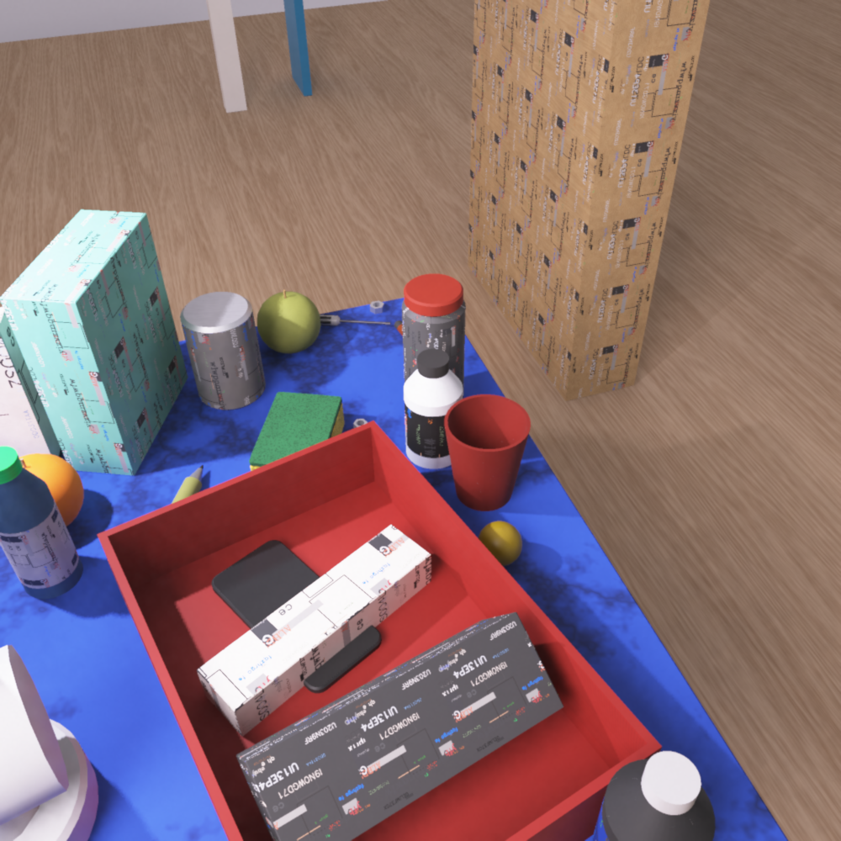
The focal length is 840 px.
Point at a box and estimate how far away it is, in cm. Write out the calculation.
Location: (399, 734)
Endpoints: (261, 815), (541, 661)
Size in pixels = sqrt((541 - 261)^2 + (815 - 661)^2) = 320 px
Real size ≈ 20.9 cm
Depth = focal length * real size / size in pixels = 840 * 20.9 / 320 = 54.9 cm
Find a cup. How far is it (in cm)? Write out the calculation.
Location: (486, 430)
Endpoints: (464, 505), (495, 395)
Size in pixels = sqrt((495 - 464)^2 + (505 - 395)^2) = 114 px
Real size ≈ 10.8 cm
Depth = focal length * real size / size in pixels = 840 * 10.8 / 114 = 79.6 cm
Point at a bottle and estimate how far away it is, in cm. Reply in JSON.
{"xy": [430, 409], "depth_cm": 79.1}
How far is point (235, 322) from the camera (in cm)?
85.1
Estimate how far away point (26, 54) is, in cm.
416.6
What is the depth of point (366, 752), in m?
0.54
